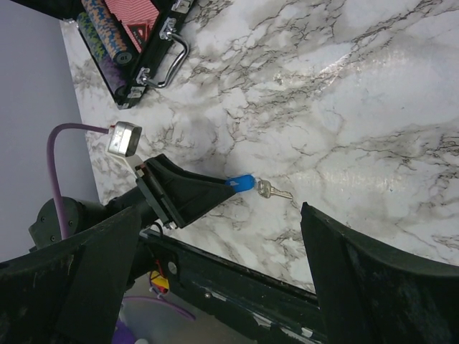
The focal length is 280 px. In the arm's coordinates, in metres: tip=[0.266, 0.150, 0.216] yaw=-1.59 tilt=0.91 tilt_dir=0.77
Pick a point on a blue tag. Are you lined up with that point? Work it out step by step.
Blue tag: pixel (242, 183)
Where the gripper would land if it went straight down: (356, 150)
Error right in the picture ≈ -0.145 m
Error up in the picture ≈ -0.063 m
Picture right, in the arm's axes = (cos(yaw), sin(yaw)) = (cos(-1.59), sin(-1.59)) = (-0.019, -1.000)
Picture up, in the arm's axes = (-sin(yaw), cos(yaw)) = (1.000, -0.019)
Move = error right * picture right + error up * picture up = -0.145 * (-0.019, -1.000) + (-0.063) * (1.000, -0.019) = (-0.060, 0.146) m
Target = tip + move = (0.266, 0.150) + (-0.060, 0.146) = (0.206, 0.296) m
Distance to move = sqrt((-0.060)^2 + 0.146^2) = 0.158 m
Lined up (within 0.02 m)? 0.158 >= 0.02, so no
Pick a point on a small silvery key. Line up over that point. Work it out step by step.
Small silvery key: pixel (267, 190)
Where the gripper would land if it went straight down: (356, 150)
Error right in the picture ≈ -0.112 m
Error up in the picture ≈ -0.069 m
Picture right, in the arm's axes = (cos(yaw), sin(yaw)) = (cos(-1.59), sin(-1.59)) = (-0.019, -1.000)
Picture up, in the arm's axes = (-sin(yaw), cos(yaw)) = (1.000, -0.019)
Move = error right * picture right + error up * picture up = -0.112 * (-0.019, -1.000) + (-0.069) * (1.000, -0.019) = (-0.067, 0.113) m
Target = tip + move = (0.266, 0.150) + (-0.067, 0.113) = (0.199, 0.263) m
Distance to move = sqrt((-0.067)^2 + 0.113^2) = 0.131 m
Lined up already (within 0.02 m)? 0.131 >= 0.02, so no
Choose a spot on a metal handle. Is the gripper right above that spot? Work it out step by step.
Metal handle: pixel (166, 34)
Where the gripper would land if it went straight down: (356, 150)
Error right in the picture ≈ -0.257 m
Error up in the picture ≈ 0.139 m
Picture right, in the arm's axes = (cos(yaw), sin(yaw)) = (cos(-1.59), sin(-1.59)) = (-0.019, -1.000)
Picture up, in the arm's axes = (-sin(yaw), cos(yaw)) = (1.000, -0.019)
Move = error right * picture right + error up * picture up = -0.257 * (-0.019, -1.000) + 0.139 * (1.000, -0.019) = (0.144, 0.254) m
Target = tip + move = (0.266, 0.150) + (0.144, 0.254) = (0.410, 0.404) m
Distance to move = sqrt(0.144^2 + 0.254^2) = 0.292 m
Lined up (within 0.02 m)? 0.292 >= 0.02, so no
